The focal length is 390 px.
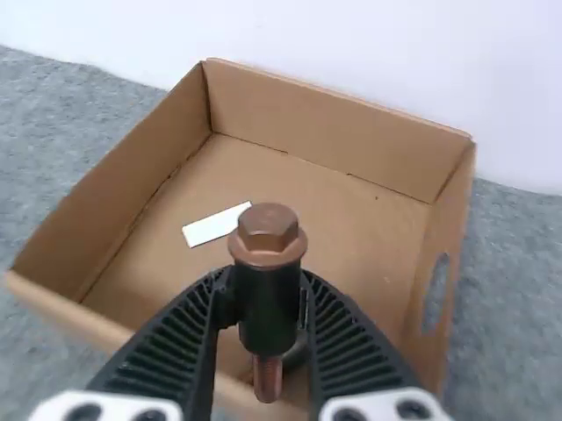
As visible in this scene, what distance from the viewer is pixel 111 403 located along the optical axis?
7.1 cm

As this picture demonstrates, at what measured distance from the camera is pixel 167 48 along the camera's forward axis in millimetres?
334

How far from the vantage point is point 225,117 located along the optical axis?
12.25 inches

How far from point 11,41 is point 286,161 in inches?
11.90

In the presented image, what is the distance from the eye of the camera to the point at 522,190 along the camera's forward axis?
324 millimetres

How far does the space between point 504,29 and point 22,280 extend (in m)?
0.299

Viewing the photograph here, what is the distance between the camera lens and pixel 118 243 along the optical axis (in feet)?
0.845

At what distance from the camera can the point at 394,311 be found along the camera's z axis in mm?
248

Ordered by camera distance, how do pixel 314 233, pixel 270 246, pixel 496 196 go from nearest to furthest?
1. pixel 270 246
2. pixel 314 233
3. pixel 496 196

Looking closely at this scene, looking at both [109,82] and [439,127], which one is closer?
[439,127]

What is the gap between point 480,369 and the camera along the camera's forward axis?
234 millimetres

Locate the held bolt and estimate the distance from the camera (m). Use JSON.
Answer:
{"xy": [268, 235], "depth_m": 0.103}

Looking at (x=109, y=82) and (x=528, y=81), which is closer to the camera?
(x=528, y=81)

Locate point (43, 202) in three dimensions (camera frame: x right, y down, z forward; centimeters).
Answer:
(-17.4, -0.6, 28.1)

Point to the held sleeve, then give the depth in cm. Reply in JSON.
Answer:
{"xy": [266, 303], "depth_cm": 11.1}

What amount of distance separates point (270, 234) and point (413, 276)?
0.187m

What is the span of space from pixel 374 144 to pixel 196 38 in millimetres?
167

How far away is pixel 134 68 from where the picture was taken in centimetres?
36.1

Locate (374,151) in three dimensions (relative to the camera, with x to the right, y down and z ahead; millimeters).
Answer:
(61, -43, 282)
